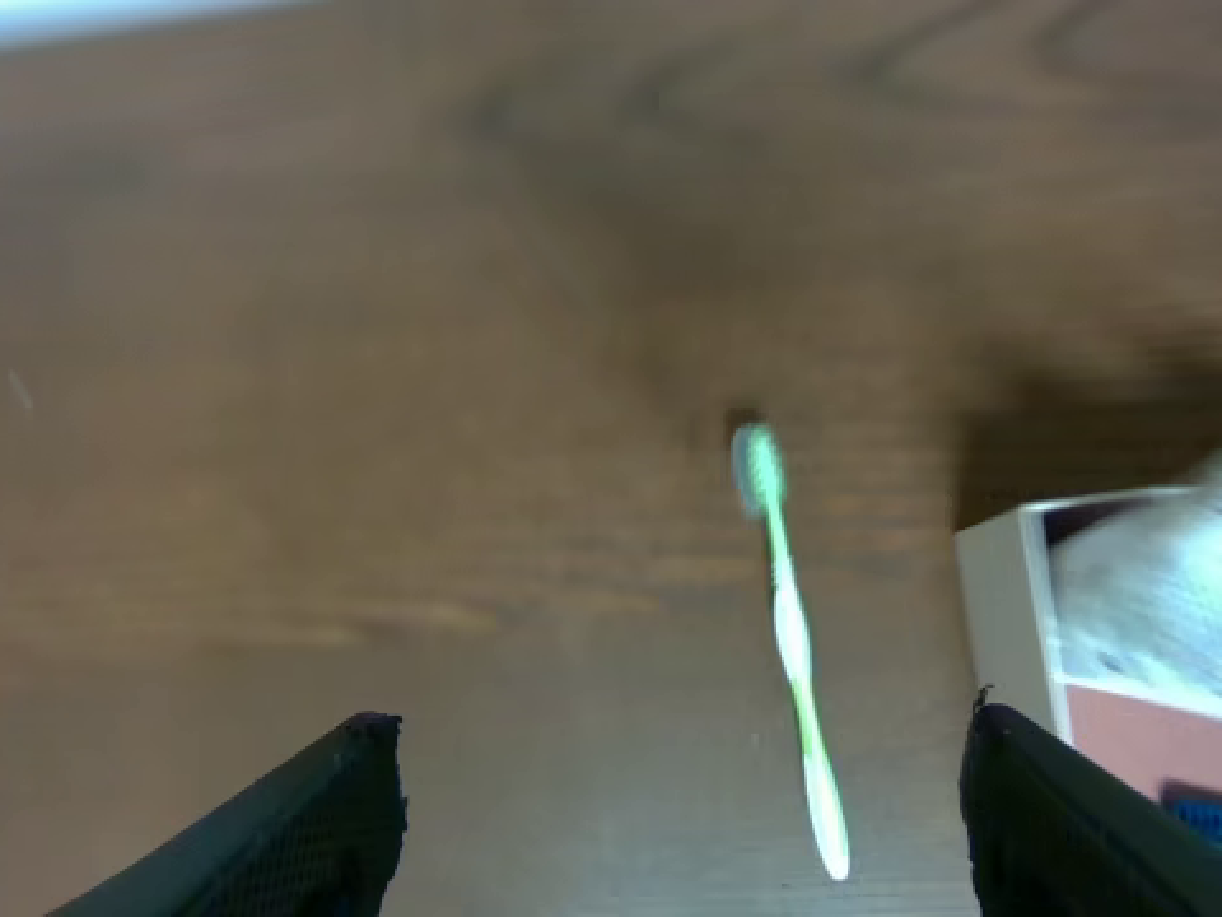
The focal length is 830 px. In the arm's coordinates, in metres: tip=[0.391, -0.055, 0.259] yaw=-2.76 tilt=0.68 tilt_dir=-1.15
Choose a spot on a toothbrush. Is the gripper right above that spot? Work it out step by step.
Toothbrush: pixel (757, 469)
Going straight down, the gripper lands at: (683, 678)
Gap right in the image ≈ 0.034 m
Gap up in the image ≈ 0.092 m
Image right, in the arm's axes = (cos(yaw), sin(yaw)) = (cos(-2.76), sin(-2.76)) = (-0.928, -0.372)
Image up, in the arm's axes = (-sin(yaw), cos(yaw)) = (0.372, -0.928)
Move = gap right × image right + gap up × image up = 0.034 × (-0.928, -0.372) + 0.092 × (0.372, -0.928) = (0.003, -0.098) m
New position = tip + move = (0.391, -0.055) + (0.003, -0.098) = (0.394, -0.153) m
Distance to move = √(0.003² + (-0.098)²) = 0.098 m
Lined up (within 0.02 m)? 0.098 ≥ 0.02, so no
